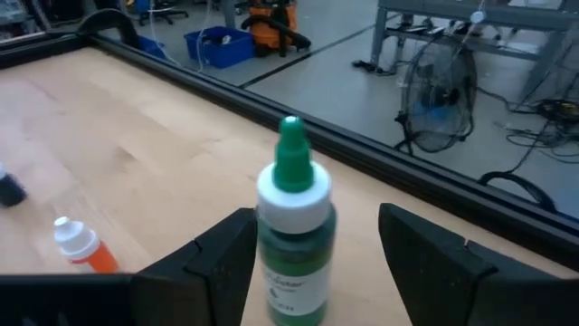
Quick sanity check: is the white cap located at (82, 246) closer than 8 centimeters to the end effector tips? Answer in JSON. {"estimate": false}
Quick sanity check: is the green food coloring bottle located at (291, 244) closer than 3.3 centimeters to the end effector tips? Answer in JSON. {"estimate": true}
